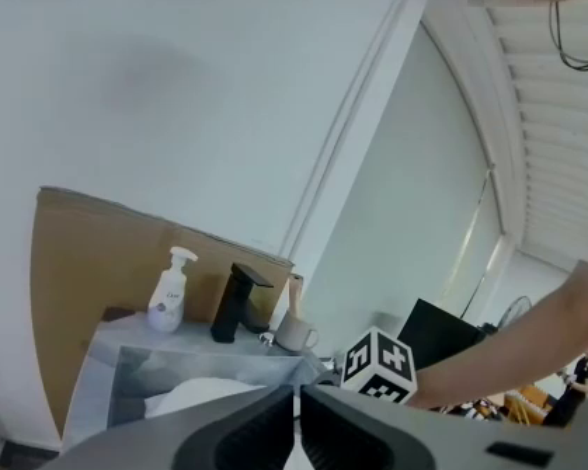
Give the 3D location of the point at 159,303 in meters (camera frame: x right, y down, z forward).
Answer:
(-0.255, 0.120, 0.342)

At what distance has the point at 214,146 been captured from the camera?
1.539 ft

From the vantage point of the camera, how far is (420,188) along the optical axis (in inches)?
46.51

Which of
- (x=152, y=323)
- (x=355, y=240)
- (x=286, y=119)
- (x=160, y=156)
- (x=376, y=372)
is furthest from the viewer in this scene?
(x=355, y=240)

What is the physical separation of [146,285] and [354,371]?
0.453 m

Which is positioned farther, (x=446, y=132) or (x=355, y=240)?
(x=446, y=132)

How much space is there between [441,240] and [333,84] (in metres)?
1.449

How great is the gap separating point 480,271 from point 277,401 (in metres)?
3.570

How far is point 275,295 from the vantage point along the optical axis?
573mm

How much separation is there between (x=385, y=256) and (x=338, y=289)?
0.355 metres

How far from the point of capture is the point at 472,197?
5.460ft

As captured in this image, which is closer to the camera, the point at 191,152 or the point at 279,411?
the point at 279,411

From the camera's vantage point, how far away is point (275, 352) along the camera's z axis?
1.505 ft

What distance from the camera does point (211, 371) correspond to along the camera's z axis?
14.25 inches

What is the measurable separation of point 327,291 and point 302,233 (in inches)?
19.40

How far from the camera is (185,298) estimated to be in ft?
1.480

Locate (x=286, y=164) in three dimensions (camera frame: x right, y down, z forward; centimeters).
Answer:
(-1.8, -18.7, 56.4)

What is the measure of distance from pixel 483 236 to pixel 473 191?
2.866 feet

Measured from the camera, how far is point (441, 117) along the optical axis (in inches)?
46.11

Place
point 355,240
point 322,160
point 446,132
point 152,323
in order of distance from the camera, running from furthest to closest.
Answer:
1. point 446,132
2. point 355,240
3. point 322,160
4. point 152,323

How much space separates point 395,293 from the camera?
4.246ft

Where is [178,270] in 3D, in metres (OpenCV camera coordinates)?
(-0.219, 0.060, 0.369)

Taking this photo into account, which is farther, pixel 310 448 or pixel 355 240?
pixel 355 240
